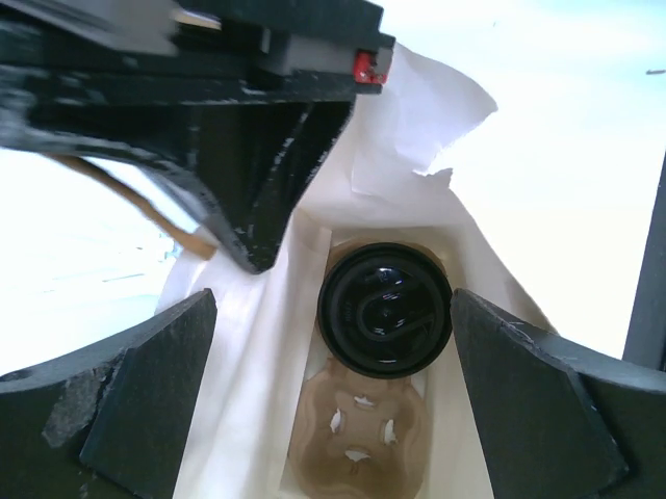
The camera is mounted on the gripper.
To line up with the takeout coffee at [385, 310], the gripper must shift right.
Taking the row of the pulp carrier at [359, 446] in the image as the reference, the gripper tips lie above it.
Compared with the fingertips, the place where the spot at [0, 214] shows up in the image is higher.
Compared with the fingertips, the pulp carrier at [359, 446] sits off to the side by 0.8 inches to the right.
